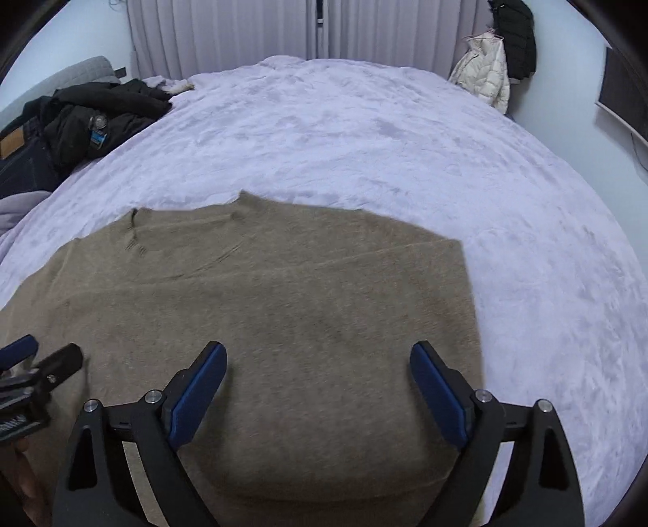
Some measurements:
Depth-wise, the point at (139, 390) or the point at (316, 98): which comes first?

Looks like the point at (139, 390).

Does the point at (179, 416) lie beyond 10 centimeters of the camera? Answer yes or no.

No

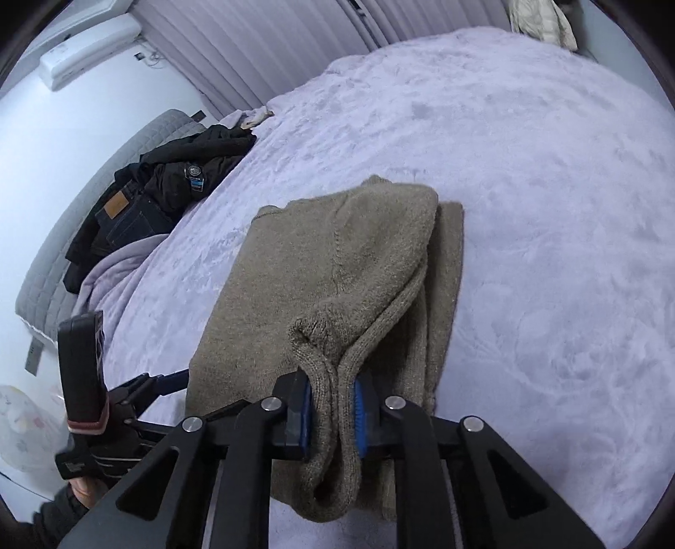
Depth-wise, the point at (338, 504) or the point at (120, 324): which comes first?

Looks like the point at (338, 504).

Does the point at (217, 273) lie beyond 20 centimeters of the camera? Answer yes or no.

Yes

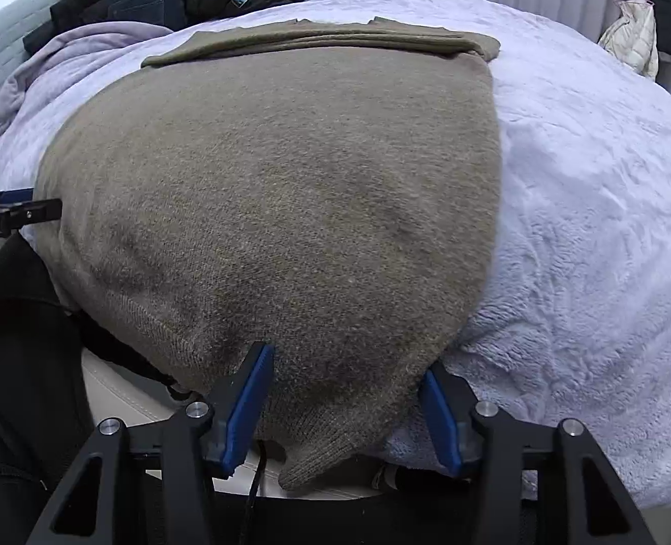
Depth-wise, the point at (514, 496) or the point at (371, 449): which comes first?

Looks like the point at (514, 496).

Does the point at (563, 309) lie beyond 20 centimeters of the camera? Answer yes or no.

No

